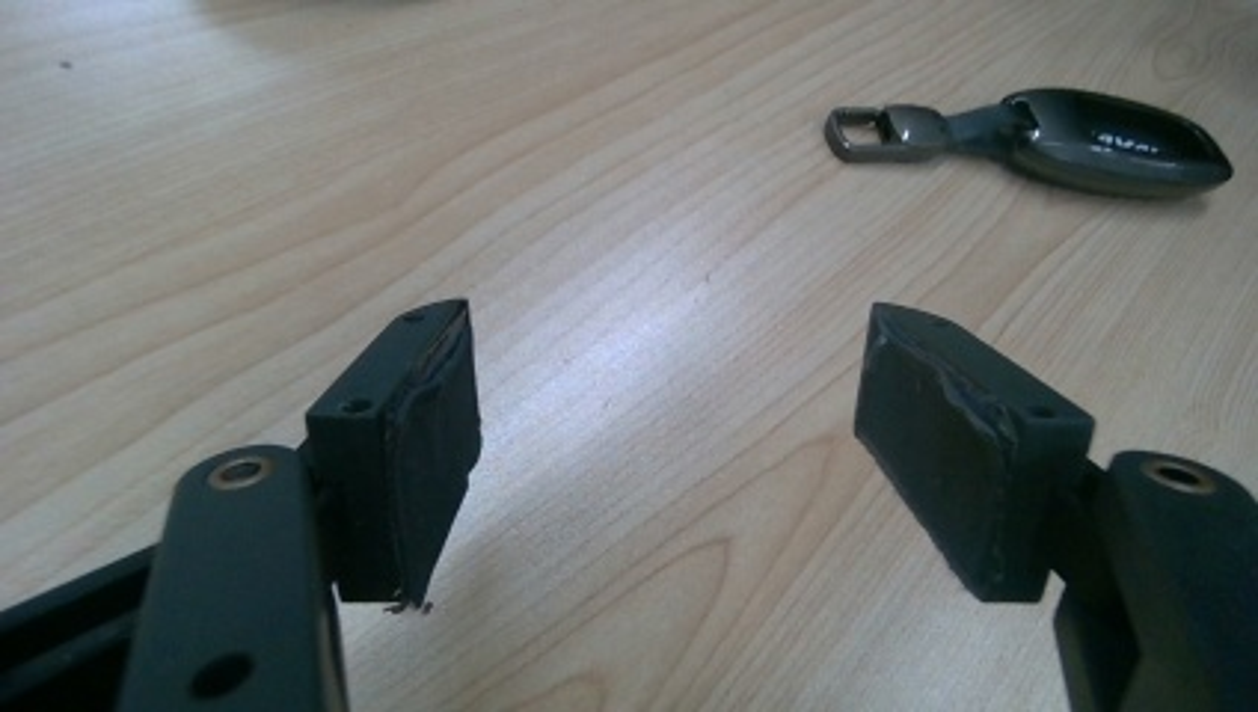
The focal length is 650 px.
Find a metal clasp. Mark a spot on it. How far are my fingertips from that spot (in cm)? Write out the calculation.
Where the fingertips would meet: pixel (657, 328), depth ≈ 10.8 cm
Metal clasp: pixel (915, 137), depth ≈ 21.6 cm
Ahead = object depth - fingertip depth = 21.6 - 10.8 = 10.8 cm
Right of the fingertips ≈ 9.2 cm
Down from the fingertips ≈ -6.9 cm
Total distance = √(ahead² + right² + down²) = √(10.8² + 9.2² + (-6.9)²) = 15.8 cm
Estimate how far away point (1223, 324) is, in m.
0.210
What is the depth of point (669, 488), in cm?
14.7
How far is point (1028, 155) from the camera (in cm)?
22.1
